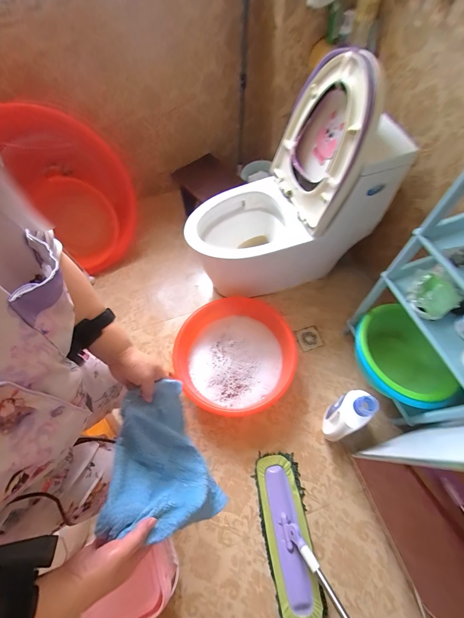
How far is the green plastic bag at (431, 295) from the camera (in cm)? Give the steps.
Edge pixels: (413, 309), (452, 281)
True span ≈ 14.1 cm
Span in pixels = √((452 - 413)² + (309 - 281)²) = 48 px
Focal length ≈ 270 px
Distance = focal length × true span / span in pixels = 270 × 14.1 / 48 = 79.3 cm
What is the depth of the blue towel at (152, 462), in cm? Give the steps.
Edge pixels: (161, 380), (161, 541)
True span ≈ 28.6 cm
Span in pixels = 541 - 380 = 161 px
Distance = focal length × true span / span in pixels = 270 × 28.6 / 161 = 48.0 cm
